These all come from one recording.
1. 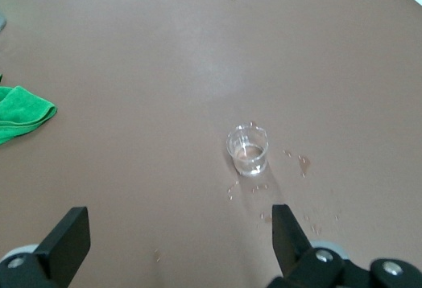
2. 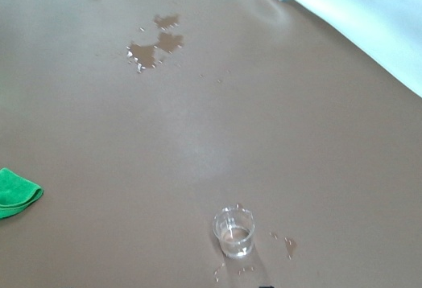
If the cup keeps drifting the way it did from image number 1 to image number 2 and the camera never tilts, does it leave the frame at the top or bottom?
bottom
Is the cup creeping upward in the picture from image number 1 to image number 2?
no
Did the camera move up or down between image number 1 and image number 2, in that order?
up
